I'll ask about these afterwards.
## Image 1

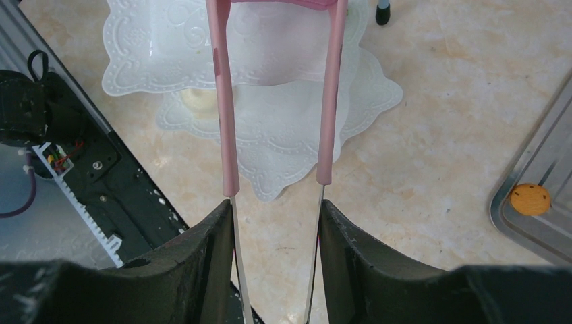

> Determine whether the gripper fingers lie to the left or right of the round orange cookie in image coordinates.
left
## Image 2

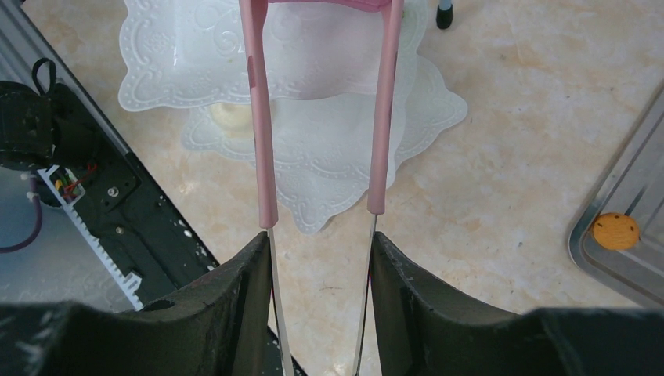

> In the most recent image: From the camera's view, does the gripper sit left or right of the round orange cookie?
left
